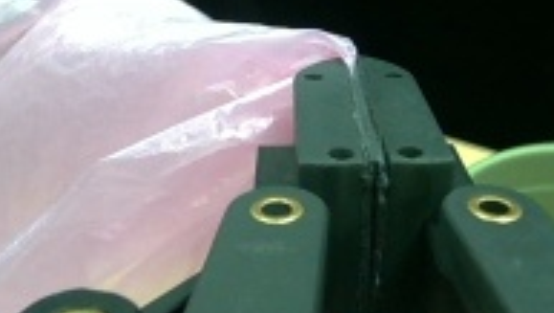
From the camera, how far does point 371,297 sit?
0.089 metres

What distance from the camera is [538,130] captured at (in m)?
1.465

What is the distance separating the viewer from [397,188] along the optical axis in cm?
8.3

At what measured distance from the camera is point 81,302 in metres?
0.064

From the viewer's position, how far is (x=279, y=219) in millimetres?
74

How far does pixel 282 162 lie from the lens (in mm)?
93

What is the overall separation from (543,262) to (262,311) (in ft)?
0.098

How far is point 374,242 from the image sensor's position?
0.087 metres

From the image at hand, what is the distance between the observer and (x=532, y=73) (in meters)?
1.394

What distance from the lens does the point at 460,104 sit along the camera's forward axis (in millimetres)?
1537

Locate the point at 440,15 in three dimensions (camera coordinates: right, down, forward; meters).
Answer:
(0.386, -0.332, 1.433)

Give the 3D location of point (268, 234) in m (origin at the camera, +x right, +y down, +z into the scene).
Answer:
(-0.001, 0.009, 0.071)

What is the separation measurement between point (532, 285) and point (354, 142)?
0.033 m

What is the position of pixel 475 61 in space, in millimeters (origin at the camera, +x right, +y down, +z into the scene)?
(471, -226, 1452)

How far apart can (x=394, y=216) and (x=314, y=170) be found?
0.042 feet
